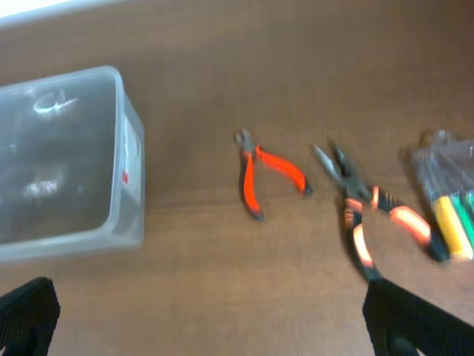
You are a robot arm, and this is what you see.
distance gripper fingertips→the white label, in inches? 10.4 inches.
